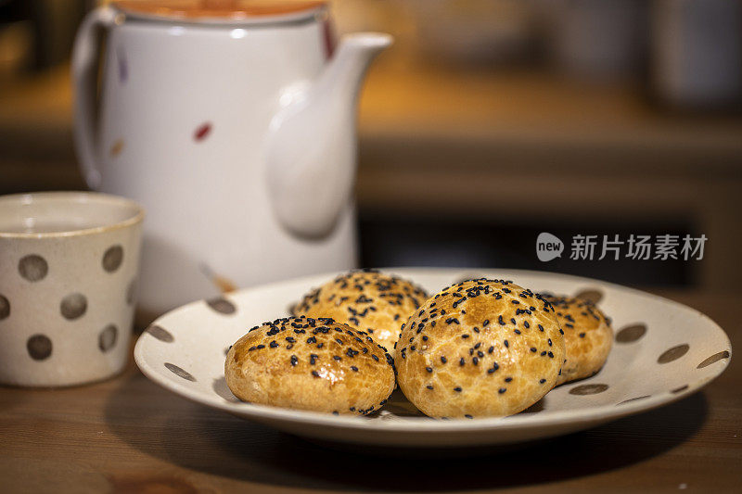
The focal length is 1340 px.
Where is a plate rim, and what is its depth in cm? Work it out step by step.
Position in the image: (435, 424)
Edges: (138, 364), (713, 378)
Size in the image = sqrt((713 - 138)^2 + (378 - 364)^2) = 575 px
Actual size ≈ 19.2 cm
Distance from the camera = focal length * actual size / size in the image = 1340 * 19.2 / 575 = 44.7 cm
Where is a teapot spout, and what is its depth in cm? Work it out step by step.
Position in the image: (320, 142)
Edges: (290, 231), (355, 34)
Size in the image = sqrt((355 - 290)^2 + (231 - 34)^2) = 207 px
Actual size ≈ 9.5 cm
Distance from the camera = focal length * actual size / size in the image = 1340 * 9.5 / 207 = 61.5 cm
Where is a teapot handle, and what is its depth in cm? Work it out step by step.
Position in the image: (88, 88)
Edges: (88, 184), (95, 8)
Size in the image = sqrt((95 - 88)^2 + (184 - 8)^2) = 176 px
Actual size ≈ 8.6 cm
Distance from the camera = focal length * actual size / size in the image = 1340 * 8.6 / 176 = 65.5 cm
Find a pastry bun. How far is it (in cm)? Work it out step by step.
Position in the image: (310, 367)
Edges: (226, 360), (393, 374)
Size in the image = sqrt((393 - 226)^2 + (374 - 360)^2) = 168 px
Actual size ≈ 6.1 cm
Distance from the camera = focal length * actual size / size in the image = 1340 * 6.1 / 168 = 48.7 cm
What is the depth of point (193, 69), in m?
0.607
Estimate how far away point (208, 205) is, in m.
0.614
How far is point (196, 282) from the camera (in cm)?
62.1
